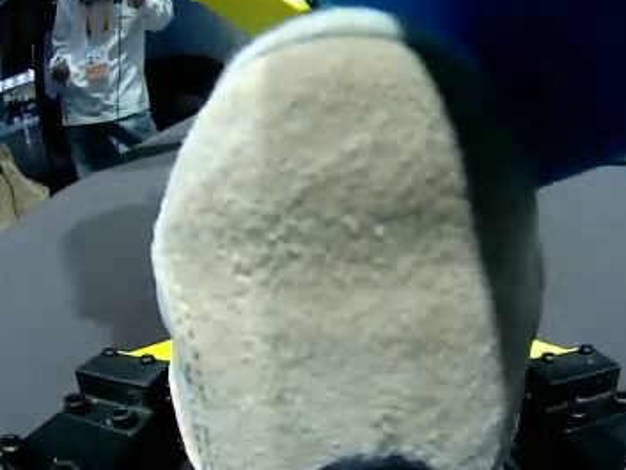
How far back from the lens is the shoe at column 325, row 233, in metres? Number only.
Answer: 0.05
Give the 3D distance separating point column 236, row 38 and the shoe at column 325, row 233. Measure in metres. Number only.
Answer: 2.67
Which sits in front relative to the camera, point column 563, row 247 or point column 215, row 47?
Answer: point column 563, row 247
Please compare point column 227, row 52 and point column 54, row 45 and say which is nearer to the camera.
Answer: point column 54, row 45
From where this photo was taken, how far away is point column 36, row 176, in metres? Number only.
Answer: 2.30
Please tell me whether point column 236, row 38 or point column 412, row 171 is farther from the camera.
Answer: point column 236, row 38
